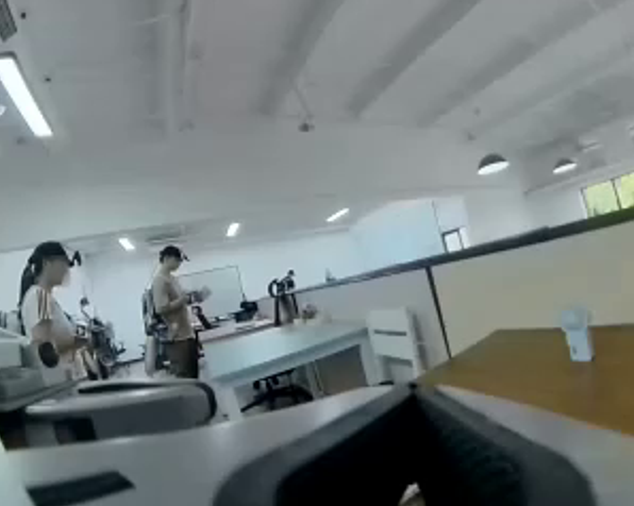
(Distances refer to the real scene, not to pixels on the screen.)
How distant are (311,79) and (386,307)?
3.523m

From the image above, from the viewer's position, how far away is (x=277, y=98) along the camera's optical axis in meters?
4.187

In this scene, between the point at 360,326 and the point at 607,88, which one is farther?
the point at 607,88

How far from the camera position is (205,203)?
14.537 ft

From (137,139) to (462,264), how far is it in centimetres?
461.2

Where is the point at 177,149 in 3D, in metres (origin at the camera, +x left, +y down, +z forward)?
(1.946, -1.352, 4.347)

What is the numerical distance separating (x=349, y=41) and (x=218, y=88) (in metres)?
1.712

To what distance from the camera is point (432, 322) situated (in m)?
1.249

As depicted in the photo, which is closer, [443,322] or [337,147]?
[443,322]

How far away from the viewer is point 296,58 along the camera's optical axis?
11.542 feet

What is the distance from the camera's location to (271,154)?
467.8 cm

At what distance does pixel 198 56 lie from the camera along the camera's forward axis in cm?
312.6

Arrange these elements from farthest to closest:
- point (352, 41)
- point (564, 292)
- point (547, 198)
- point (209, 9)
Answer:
point (547, 198) → point (352, 41) → point (209, 9) → point (564, 292)

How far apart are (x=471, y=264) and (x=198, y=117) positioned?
14.321 ft

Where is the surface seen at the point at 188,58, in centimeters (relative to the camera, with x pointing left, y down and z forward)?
(135.6, -183.4, 290.1)

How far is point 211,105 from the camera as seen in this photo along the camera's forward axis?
4.117 meters

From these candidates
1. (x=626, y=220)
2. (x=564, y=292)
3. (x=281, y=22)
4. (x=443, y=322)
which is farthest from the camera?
(x=281, y=22)

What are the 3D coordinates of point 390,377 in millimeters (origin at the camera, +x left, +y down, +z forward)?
(-349, 645, 1574)

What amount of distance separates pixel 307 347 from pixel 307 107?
153.47 inches

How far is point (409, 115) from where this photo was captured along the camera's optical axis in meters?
5.025

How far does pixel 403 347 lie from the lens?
1.366 metres

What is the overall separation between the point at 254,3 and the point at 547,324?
3493 millimetres

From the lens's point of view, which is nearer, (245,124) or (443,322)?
(443,322)
